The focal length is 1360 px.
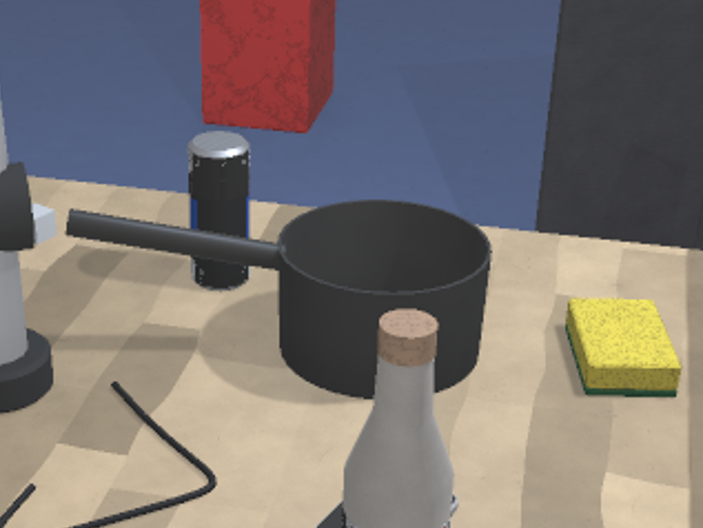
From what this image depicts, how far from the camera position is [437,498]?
721 mm

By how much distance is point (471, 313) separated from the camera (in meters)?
1.062

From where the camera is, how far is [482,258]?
111.0cm

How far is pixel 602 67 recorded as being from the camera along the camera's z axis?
210.1 centimetres

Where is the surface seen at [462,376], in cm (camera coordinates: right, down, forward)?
(8.8, 8.9, 108.7)

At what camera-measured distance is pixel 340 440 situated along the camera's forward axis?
3.307ft

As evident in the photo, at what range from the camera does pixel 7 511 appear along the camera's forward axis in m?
0.906

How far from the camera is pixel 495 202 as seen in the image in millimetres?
2880

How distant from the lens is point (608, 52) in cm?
209.3

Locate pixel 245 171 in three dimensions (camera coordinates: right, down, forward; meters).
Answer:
(-0.091, -0.079, 1.169)

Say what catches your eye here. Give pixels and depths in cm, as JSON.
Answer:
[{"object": "pot", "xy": [349, 256], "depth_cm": 118.0}, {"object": "bottle", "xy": [398, 509], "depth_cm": 71.5}, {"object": "can", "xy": [220, 202], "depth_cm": 116.7}]

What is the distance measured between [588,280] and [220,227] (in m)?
0.339
